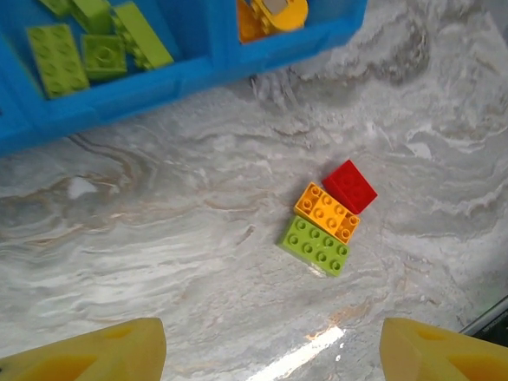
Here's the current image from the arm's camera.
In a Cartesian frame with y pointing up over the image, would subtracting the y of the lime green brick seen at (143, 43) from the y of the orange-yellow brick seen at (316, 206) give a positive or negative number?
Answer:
Negative
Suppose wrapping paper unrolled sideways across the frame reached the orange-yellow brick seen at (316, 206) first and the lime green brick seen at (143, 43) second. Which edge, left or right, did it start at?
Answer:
Right
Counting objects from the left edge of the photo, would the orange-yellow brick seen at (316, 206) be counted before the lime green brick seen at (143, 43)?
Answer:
No
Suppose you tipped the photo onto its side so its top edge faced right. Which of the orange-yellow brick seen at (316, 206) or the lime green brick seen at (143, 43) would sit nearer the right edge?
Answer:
The lime green brick
